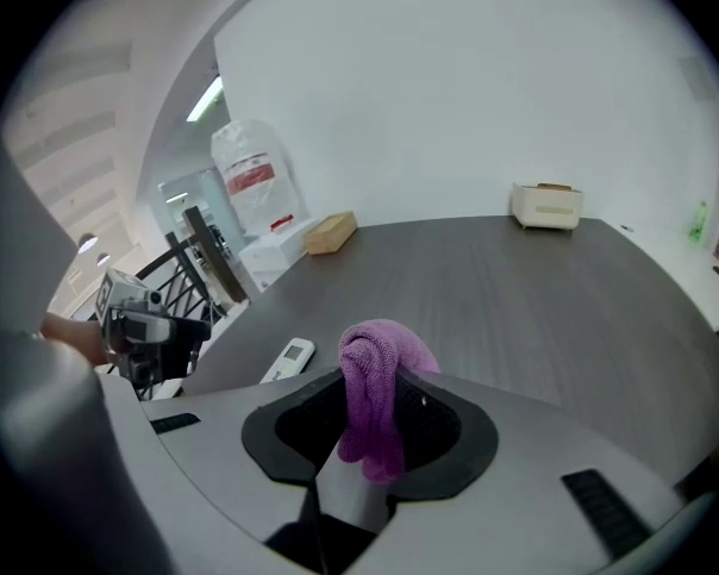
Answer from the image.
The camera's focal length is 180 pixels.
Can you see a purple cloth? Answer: Yes.
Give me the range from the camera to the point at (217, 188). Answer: 311.6 centimeters.
